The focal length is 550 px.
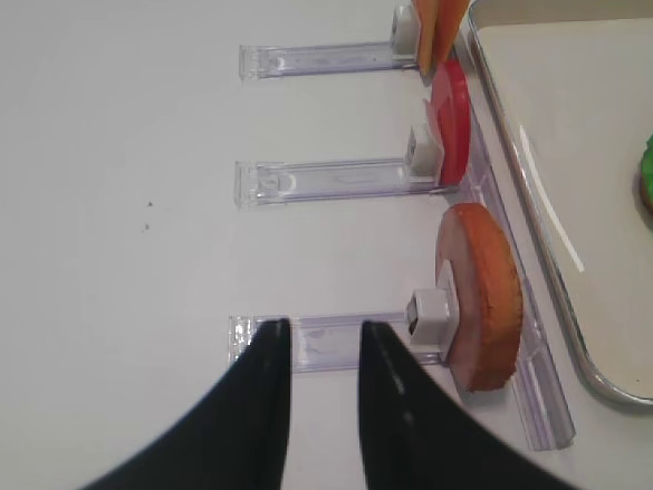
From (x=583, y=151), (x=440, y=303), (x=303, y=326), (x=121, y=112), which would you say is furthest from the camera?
(x=121, y=112)

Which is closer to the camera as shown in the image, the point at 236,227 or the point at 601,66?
the point at 236,227

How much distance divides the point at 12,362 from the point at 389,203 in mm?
260

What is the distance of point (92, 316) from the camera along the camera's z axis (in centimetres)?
35.2

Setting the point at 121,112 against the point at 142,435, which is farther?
the point at 121,112

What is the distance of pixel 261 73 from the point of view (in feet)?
1.54

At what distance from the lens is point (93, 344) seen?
0.34 meters

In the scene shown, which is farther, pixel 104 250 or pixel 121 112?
pixel 121 112

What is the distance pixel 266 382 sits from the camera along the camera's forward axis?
0.09 m

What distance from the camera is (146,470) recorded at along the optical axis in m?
0.07

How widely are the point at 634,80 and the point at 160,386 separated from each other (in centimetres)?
41.0

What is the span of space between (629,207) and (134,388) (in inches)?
13.04

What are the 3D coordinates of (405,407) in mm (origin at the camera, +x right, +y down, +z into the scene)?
(12, 24, 84)

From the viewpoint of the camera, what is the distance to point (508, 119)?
415 millimetres

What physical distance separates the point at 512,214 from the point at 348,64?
201mm

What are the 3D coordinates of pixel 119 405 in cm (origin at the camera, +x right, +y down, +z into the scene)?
(-11.8, 9.2, 31.9)

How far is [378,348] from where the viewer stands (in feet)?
0.34

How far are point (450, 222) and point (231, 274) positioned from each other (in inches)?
5.93

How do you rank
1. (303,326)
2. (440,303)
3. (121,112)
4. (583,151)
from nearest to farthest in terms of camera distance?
(440,303) → (303,326) → (583,151) → (121,112)

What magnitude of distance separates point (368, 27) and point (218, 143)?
0.19 m

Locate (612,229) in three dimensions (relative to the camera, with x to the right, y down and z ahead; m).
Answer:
(0.183, -0.010, 0.356)

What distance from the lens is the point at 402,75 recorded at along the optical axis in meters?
0.46

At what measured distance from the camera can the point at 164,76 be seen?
47.1 cm
